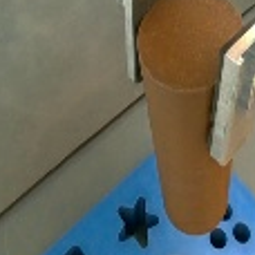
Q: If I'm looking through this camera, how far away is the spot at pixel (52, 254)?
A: 14.2 inches, roughly.
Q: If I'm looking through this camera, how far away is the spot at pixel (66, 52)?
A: 18.4 inches, roughly.
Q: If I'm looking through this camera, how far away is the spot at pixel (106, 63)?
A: 19.4 inches, roughly.
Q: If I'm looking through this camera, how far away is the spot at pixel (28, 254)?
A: 16.4 inches, roughly.
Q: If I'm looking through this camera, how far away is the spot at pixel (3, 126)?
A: 17.2 inches, roughly.
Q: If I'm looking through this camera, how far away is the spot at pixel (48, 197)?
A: 17.8 inches, roughly.
